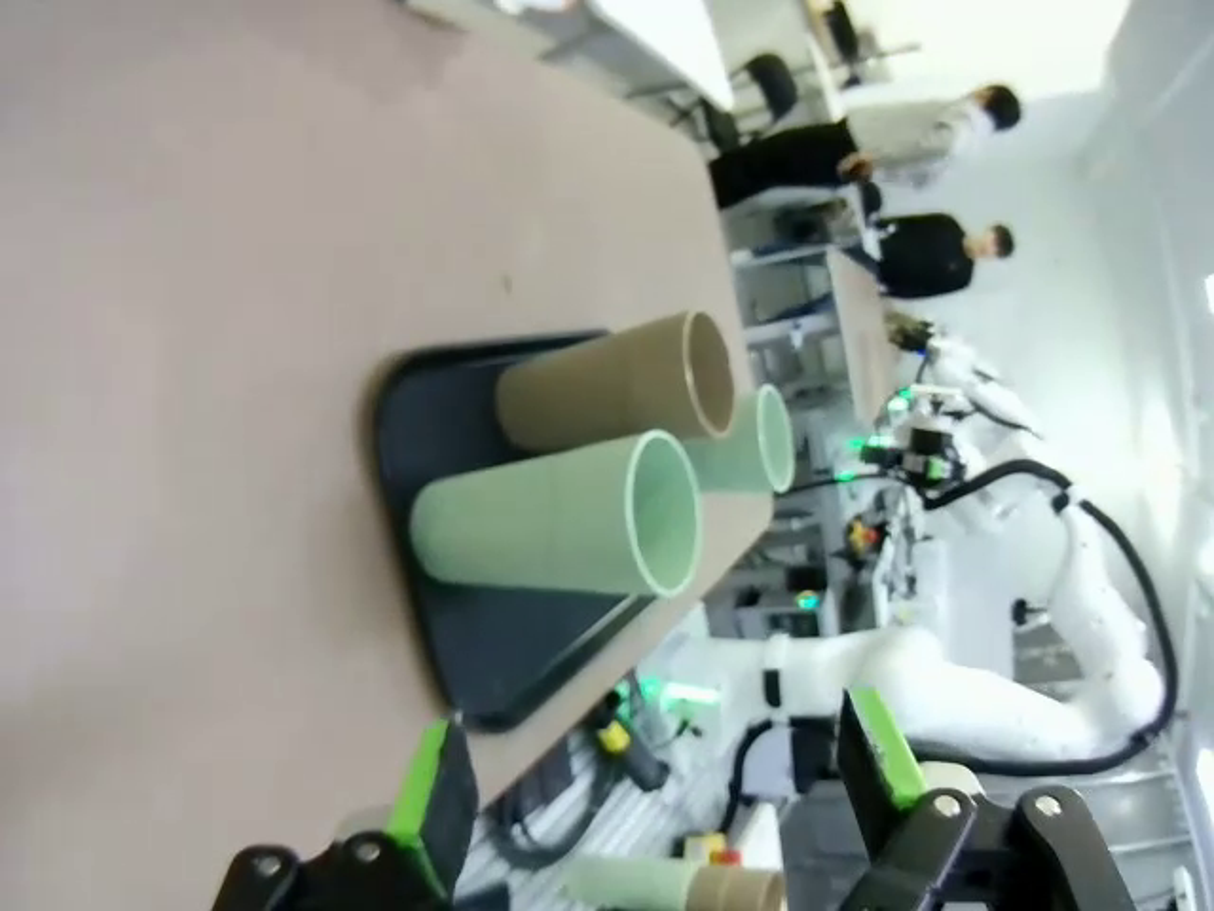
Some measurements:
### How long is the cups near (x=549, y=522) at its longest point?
17.3 cm

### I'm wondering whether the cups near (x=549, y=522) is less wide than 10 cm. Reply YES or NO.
YES

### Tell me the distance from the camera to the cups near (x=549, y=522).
35.3 cm

